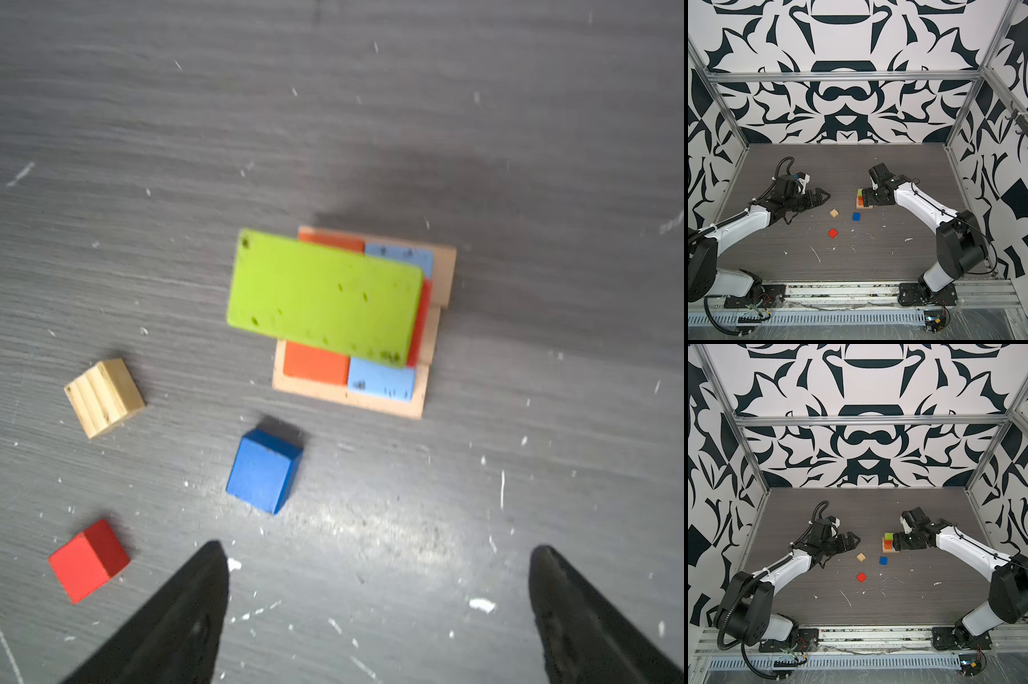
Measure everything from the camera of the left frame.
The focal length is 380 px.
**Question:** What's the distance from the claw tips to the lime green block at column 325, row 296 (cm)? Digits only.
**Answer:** 7

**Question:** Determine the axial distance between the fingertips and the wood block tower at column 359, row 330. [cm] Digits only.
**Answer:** 5

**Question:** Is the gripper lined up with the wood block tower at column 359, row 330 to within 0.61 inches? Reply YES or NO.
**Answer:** NO.

